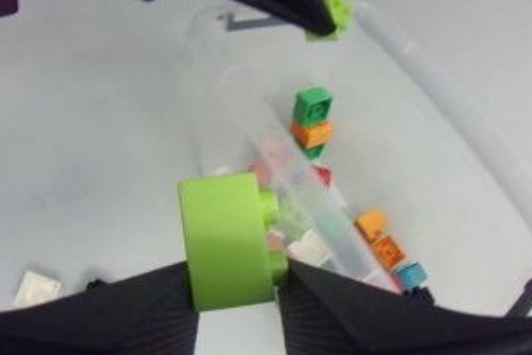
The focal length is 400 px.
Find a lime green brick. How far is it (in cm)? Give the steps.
Pixel: (229, 211)
Edge pixels: (225, 176), (242, 305)
Size in the image = sqrt((242 - 225)**2 + (305 - 176)**2) = 130 px
Actual size ~ 3.1 cm
Distance from the camera = focal length * actual size / size in the image = 400 * 3.1 / 130 = 9.5 cm
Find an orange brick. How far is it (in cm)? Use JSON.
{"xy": [315, 136], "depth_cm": 39.9}
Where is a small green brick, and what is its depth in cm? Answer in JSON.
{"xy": [315, 97], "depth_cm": 37.9}
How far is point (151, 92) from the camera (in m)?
0.46
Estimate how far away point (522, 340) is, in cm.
3.8
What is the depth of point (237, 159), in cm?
30.0
